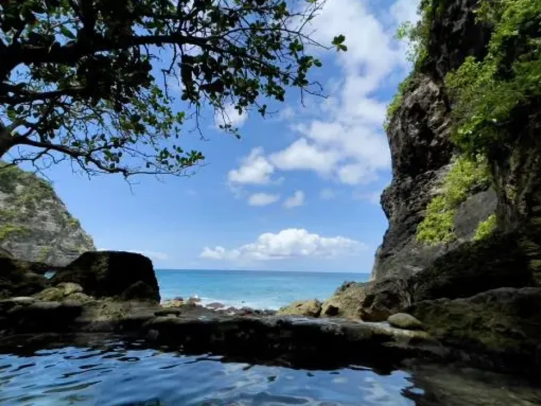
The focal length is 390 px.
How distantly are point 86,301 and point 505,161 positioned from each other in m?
9.64

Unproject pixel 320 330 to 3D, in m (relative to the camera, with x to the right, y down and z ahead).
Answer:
(0.81, 2.06, 6.30)

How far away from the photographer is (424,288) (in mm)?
7050

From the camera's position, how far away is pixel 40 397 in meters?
4.06

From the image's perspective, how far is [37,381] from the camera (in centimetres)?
463

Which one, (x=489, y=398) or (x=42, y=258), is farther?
(x=42, y=258)

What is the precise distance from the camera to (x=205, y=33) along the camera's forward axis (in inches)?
186

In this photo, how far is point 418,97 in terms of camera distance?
20.3 meters

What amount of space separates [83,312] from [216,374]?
15.9 feet

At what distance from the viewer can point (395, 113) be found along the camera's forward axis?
22410mm

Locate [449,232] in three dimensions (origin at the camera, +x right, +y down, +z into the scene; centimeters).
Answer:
(683, 114, 1515)

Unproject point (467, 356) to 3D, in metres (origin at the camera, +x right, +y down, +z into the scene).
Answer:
(2.55, 1.99, 5.15)

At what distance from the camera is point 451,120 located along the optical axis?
59.7 feet

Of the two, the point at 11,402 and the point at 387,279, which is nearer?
the point at 11,402

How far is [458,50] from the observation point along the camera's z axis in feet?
58.6

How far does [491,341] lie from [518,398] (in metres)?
1.33

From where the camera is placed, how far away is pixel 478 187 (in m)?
15.2

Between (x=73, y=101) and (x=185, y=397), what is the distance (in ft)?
15.7

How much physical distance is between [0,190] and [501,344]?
261 ft

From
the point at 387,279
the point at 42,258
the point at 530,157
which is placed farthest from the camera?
the point at 42,258

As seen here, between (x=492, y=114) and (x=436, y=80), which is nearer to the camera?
(x=492, y=114)

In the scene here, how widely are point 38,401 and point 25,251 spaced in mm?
71653

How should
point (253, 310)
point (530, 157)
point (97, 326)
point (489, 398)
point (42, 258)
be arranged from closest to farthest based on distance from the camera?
point (489, 398) < point (530, 157) < point (97, 326) < point (253, 310) < point (42, 258)
